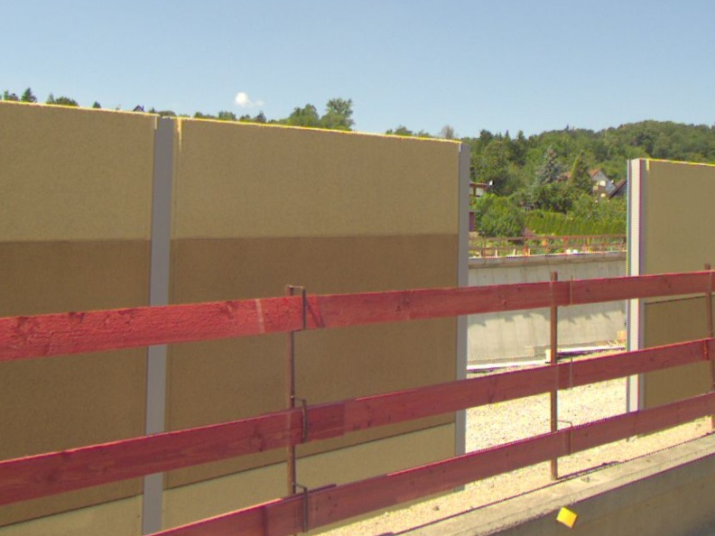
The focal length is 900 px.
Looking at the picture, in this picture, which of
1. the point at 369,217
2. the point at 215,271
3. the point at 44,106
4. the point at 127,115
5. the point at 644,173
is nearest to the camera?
the point at 44,106

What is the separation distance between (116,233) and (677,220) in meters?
11.6

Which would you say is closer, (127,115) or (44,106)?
(44,106)

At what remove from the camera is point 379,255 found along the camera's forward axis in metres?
11.4

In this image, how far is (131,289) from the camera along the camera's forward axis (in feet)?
29.1

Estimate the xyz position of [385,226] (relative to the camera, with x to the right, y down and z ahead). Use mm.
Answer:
(331, -522, 11483)

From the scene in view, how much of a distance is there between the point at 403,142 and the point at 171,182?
366cm

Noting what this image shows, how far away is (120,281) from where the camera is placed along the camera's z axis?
28.9 ft

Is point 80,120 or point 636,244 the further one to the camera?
point 636,244

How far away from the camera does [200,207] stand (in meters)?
9.44

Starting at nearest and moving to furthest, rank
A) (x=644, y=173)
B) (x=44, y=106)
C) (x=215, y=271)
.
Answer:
(x=44, y=106) < (x=215, y=271) < (x=644, y=173)

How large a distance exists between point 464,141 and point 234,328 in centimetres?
461

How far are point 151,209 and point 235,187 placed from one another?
109cm

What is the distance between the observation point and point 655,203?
53.7 ft

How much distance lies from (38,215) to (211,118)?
7.32ft

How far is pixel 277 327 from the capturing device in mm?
10213

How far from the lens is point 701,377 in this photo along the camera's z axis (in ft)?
57.8

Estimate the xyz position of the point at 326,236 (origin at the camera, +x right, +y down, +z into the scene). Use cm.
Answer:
(-39, -36, 1076)

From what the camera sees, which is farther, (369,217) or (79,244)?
(369,217)

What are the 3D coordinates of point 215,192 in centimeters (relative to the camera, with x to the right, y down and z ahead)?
(-155, -79, 960)

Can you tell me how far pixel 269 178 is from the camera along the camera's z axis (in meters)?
10.1

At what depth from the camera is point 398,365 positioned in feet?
38.3

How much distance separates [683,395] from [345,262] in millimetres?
8974
